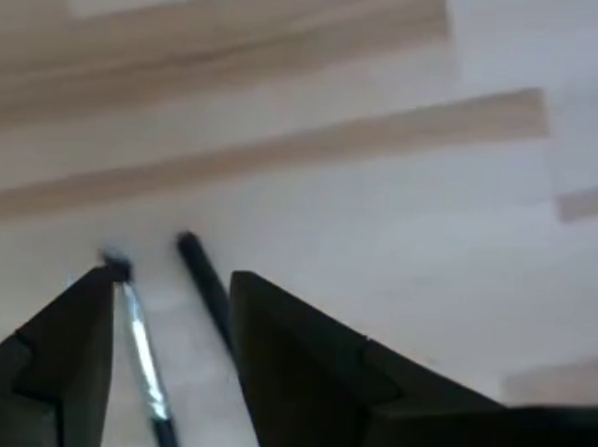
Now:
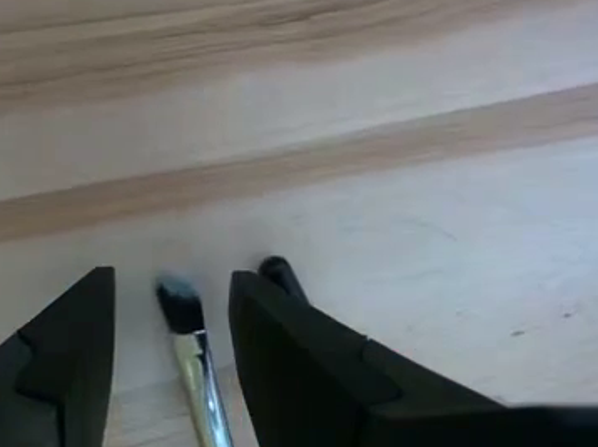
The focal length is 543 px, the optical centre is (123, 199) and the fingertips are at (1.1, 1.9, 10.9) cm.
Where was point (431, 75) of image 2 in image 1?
[315, 98]
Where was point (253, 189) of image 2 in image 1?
[182, 182]
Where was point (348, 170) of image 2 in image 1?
[251, 168]
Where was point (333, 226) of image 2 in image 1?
[239, 209]
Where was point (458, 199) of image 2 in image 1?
[339, 189]
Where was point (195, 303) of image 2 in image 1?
[128, 264]
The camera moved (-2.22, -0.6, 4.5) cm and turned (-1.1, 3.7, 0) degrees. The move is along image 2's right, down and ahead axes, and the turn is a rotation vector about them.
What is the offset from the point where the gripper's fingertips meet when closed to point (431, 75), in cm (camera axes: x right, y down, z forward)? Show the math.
In image 1: (315, 98)
Lens distortion: small
Without the rotation = (315, 98) rotated by (1.1, -3.7, 0) degrees = (277, 89)
Disparity in x = 277 - 431 = -154 px
Pixels from centre = 277 - 123 = 154 px
Depth = (focal length * move right - pixels from centre * move ahead) / disparity = (543 * (-2.22) - 154 * 4.5) / (-154) = (-1205.46 - 693) / (-154) = -1898.46 / (-154) = 12.3 cm
Right of the camera = (x - centre x) * depth / focal length = (431 - 123) * 12.3 / 543 = 7.0 cm
Down from the camera = (y - centre y) * depth / focal length = (75 - 199) * 12.3 / 543 = -2.8 cm
Offset = (right, down, depth) - fingertips = (7.0, -2.8, 12.3) - (1.1, 1.9, 10.9) = (5.9, -4.7, 1.4) cm
Between the fingers? no
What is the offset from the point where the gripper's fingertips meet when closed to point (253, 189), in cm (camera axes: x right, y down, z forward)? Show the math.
In image 1: (182, 182)
Lens distortion: small
Without the rotation = (182, 182) rotated by (1.1, -3.7, 0) degrees = (147, 172)
Disparity in x = 147 - 253 = -106 px
Pixels from centre = 147 - 123 = 24 px
Depth = (focal length * move right - pixels from centre * move ahead) / disparity = (543 * (-2.22) - 24 * 4.5) / (-106) = (-1205.46 - 108) / (-106) = -1313.46 / (-106) = 12.4 cm
Right of the camera = (x - centre x) * depth / focal length = (253 - 123) * 12.4 / 543 = 3.0 cm
Down from the camera = (y - centre y) * depth / focal length = (189 - 199) * 12.4 / 543 = -0.2 cm
Offset = (right, down, depth) - fingertips = (3.0, -0.2, 12.4) - (1.1, 1.9, 10.9) = (1.9, -2.1, 1.5) cm
Between the fingers? no
